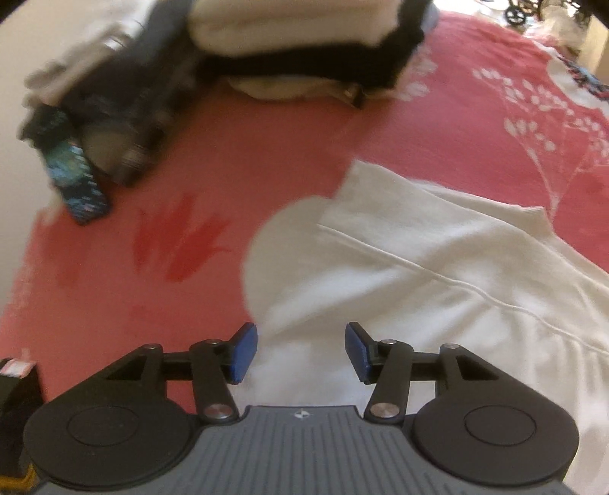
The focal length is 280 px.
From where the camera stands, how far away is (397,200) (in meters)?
0.241

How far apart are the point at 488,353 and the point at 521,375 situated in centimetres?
4.4

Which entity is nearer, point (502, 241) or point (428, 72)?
point (502, 241)

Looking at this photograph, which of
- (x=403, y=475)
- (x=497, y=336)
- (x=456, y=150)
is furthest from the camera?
(x=456, y=150)

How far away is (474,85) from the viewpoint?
0.265 meters

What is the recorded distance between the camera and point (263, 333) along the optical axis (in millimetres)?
231

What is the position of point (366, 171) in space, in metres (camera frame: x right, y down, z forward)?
(0.055, -0.086, 0.256)

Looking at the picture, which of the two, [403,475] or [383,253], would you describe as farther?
[383,253]

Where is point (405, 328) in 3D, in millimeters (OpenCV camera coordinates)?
(77, 52, 212)

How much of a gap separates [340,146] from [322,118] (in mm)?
46

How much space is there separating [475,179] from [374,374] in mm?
240

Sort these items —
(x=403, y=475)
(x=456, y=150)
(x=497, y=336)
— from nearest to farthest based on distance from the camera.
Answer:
(x=403, y=475)
(x=497, y=336)
(x=456, y=150)

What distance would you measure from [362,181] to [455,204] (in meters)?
0.090

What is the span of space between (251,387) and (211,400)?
0.178 metres

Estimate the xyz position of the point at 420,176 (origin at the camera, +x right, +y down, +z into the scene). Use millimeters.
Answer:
(107, -82, 247)

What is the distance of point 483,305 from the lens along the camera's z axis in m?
0.203

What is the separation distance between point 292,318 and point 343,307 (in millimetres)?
42

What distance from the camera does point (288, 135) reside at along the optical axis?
0.286 m

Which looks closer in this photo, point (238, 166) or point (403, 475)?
point (403, 475)

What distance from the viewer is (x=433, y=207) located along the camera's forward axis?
23.2 centimetres

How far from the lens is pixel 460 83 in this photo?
0.270m

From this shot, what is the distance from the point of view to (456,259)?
216 mm

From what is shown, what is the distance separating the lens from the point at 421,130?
0.261m
